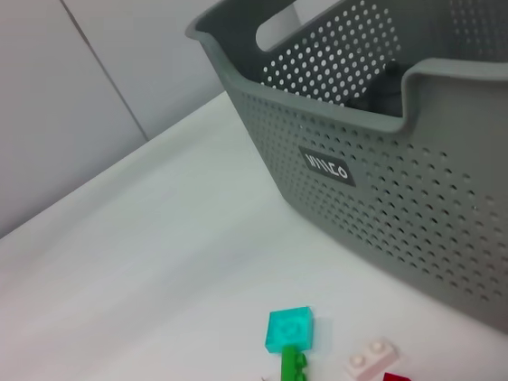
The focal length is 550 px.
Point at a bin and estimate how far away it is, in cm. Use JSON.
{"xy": [381, 168], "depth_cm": 31.3}
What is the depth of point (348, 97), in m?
0.573
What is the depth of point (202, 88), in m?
0.885
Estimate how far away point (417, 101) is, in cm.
24.9
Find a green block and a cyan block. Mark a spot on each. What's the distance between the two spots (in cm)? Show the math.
Green block: pixel (293, 371), depth ≈ 36.1 cm
Cyan block: pixel (290, 330), depth ≈ 39.8 cm
Gap in the image plane ≈ 1.7 cm
Depth gap = 39.8 - 36.1 = 3.7 cm
Straight-line distance = √(gap in the image plane² + depth gap²) = √(1.7² + 3.7²) = 4.1 cm
